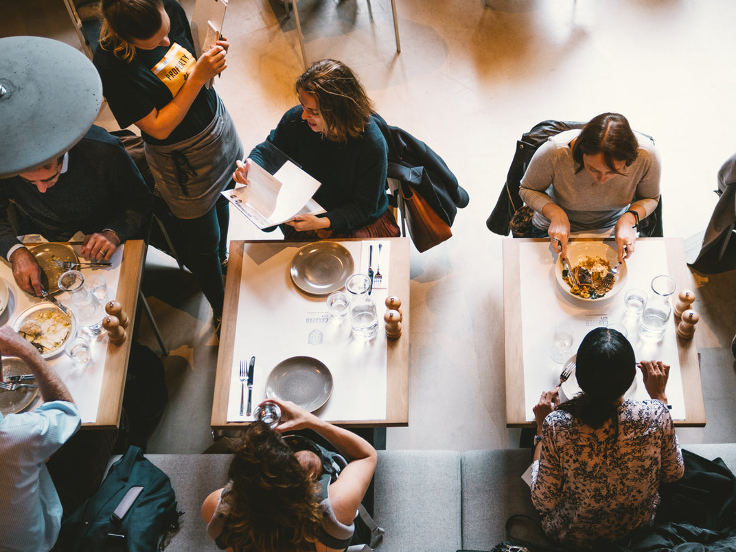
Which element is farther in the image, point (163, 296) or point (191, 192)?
point (163, 296)

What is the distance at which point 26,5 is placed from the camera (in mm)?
5340

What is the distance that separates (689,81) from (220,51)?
3.15 meters

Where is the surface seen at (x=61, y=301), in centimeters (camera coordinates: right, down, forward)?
(-122, 10, 289)

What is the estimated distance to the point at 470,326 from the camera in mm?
3732

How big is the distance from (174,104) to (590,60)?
9.62 ft

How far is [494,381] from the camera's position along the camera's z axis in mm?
3539

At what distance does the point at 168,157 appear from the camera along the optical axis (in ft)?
10.5

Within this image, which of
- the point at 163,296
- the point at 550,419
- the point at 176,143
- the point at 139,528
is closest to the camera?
the point at 550,419

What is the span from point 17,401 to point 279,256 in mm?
1106

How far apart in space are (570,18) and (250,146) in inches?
95.3

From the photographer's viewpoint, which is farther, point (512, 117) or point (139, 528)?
point (512, 117)

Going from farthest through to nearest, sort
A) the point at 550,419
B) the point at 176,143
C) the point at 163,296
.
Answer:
the point at 163,296 > the point at 176,143 > the point at 550,419

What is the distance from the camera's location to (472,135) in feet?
14.5

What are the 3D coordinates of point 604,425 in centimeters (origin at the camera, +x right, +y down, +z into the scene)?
(70, 44, 204)

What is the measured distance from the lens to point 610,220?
125 inches

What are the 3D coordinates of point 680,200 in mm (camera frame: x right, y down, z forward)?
(1827, -445, 4028)

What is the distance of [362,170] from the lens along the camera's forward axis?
3.09 meters

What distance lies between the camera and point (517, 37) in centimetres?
487

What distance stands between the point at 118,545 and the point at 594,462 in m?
1.68

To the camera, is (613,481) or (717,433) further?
(717,433)

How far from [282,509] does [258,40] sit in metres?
3.85

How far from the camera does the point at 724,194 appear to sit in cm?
334
